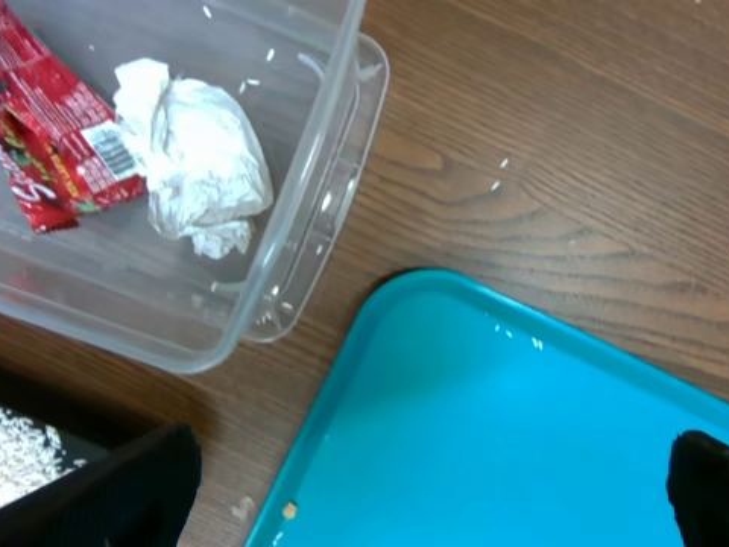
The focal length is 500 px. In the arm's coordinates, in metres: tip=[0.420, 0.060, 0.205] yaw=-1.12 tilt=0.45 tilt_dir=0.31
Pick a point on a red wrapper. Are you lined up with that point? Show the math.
Red wrapper: at (47, 119)
Where the gripper would land: (412, 325)
Offset right in the picture ≈ -0.180 m
Offset up in the picture ≈ 0.106 m
Picture right, in the arm's axes = (cos(yaw), sin(yaw)) = (cos(-1.12), sin(-1.12)) = (0.436, -0.900)
Picture up, in the arm's axes = (-sin(yaw), cos(yaw)) = (0.900, 0.436)
Move = offset right × picture right + offset up × picture up = -0.180 × (0.436, -0.900) + 0.106 × (0.900, 0.436) = (0.017, 0.208) m
Goal = tip + move = (0.420, 0.060) + (0.017, 0.208) = (0.437, 0.268) m
Length of the move = √(0.017² + 0.208²) = 0.209 m
Lined up (within 0.02 m)? 0.209 ≥ 0.02, so no
